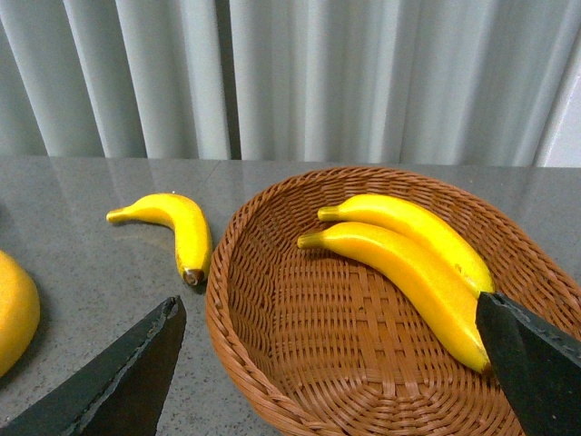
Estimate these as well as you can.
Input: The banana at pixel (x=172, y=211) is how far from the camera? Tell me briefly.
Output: Depth: 40.7 cm.
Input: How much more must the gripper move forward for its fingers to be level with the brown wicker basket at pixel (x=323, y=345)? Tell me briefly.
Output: 11.4 cm in the pointing direction.
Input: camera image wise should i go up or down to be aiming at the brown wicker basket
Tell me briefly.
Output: Down, toward the brown wicker basket.
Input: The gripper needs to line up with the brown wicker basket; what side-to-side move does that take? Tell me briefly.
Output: Just about 1.6 cm to the right.
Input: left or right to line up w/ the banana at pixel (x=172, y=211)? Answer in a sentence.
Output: The answer is left.
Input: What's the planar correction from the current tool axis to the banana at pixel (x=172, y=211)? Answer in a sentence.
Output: You'd move 14.2 cm to the left and 12.3 cm down.
